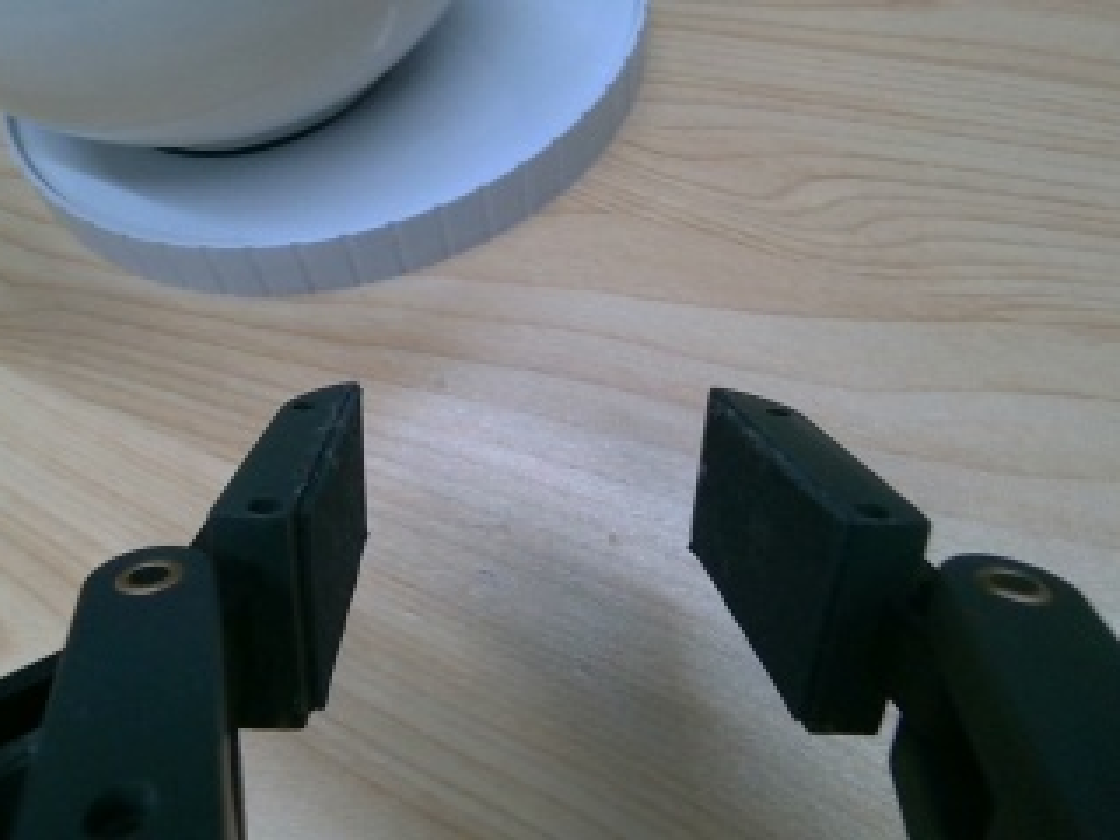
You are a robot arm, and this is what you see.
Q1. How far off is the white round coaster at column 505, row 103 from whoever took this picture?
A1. approx. 170 mm

